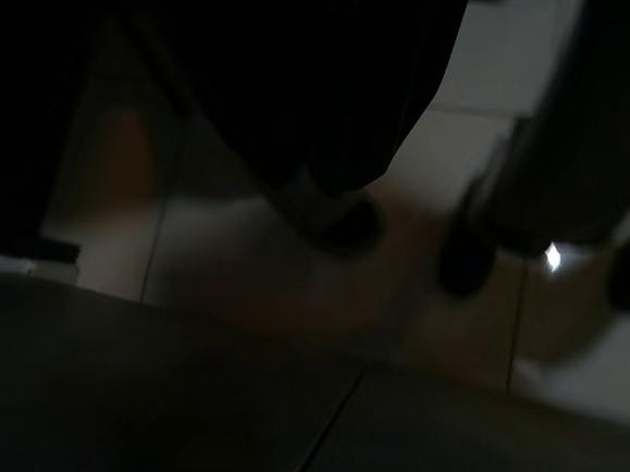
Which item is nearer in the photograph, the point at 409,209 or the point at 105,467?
the point at 105,467

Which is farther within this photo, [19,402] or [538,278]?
[538,278]

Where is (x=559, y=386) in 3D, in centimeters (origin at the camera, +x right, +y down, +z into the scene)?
(30.7, 18.9, 53.7)

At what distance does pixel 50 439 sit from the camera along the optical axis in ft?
0.42

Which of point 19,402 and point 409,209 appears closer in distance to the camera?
point 19,402

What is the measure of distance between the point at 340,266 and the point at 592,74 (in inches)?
17.66

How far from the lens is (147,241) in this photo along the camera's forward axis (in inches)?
27.14

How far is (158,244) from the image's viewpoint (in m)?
0.68

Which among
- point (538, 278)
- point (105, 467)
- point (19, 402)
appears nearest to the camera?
point (105, 467)

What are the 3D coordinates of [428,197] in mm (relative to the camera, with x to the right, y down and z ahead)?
(160, -54, 615)

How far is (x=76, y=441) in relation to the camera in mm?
130

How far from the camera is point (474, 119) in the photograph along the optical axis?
2.048 ft

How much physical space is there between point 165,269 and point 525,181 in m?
0.55

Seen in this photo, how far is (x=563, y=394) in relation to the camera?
53.5 centimetres

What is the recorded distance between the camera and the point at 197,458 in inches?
5.42

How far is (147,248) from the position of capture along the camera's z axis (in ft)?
2.26

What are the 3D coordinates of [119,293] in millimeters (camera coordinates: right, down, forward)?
(-314, 92, 677)

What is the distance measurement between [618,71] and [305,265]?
47.5 cm

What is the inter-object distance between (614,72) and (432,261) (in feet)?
1.39

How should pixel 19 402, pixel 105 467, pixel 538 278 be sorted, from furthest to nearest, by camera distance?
pixel 538 278 > pixel 19 402 > pixel 105 467

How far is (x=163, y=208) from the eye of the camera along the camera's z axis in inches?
27.39

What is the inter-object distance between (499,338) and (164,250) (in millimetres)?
509

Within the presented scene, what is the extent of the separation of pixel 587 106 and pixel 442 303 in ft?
1.35
